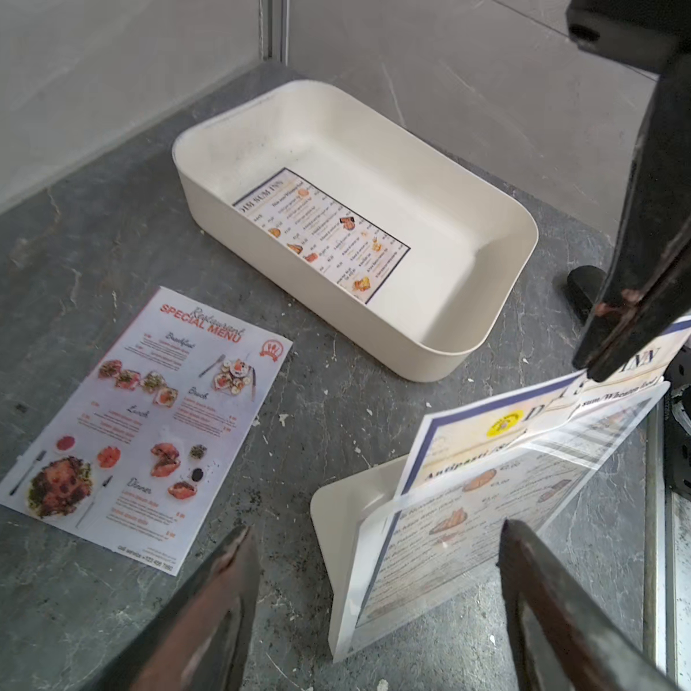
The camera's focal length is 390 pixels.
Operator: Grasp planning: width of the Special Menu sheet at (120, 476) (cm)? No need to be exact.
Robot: 14
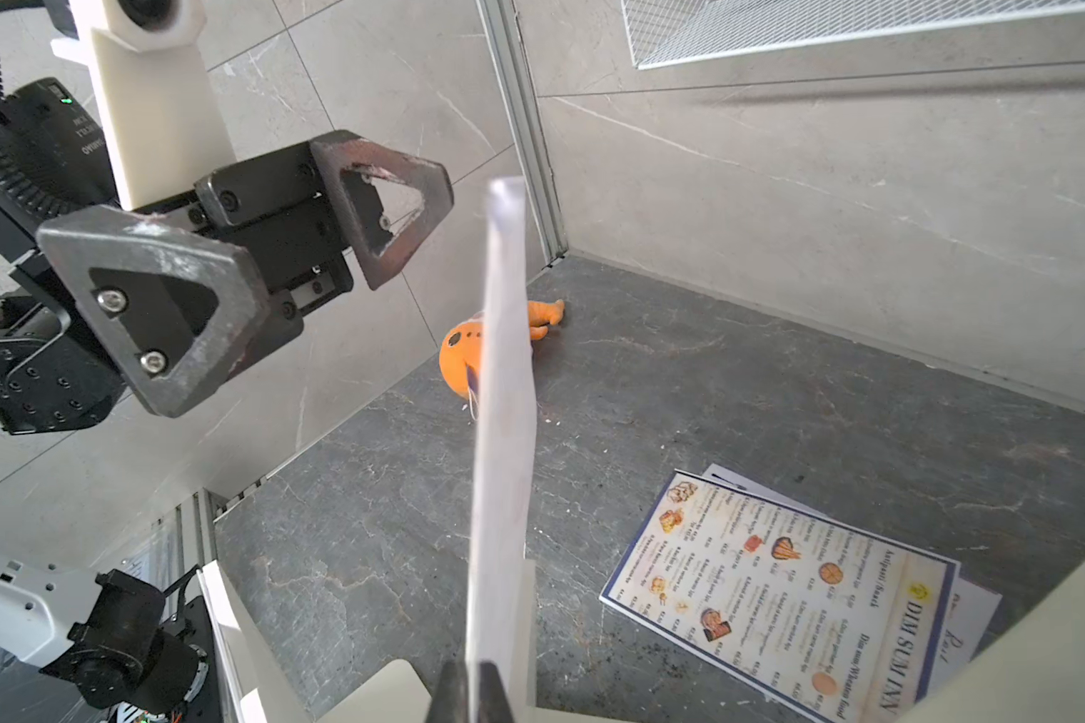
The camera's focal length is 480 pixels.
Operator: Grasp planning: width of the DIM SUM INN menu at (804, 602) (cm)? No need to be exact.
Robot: 14
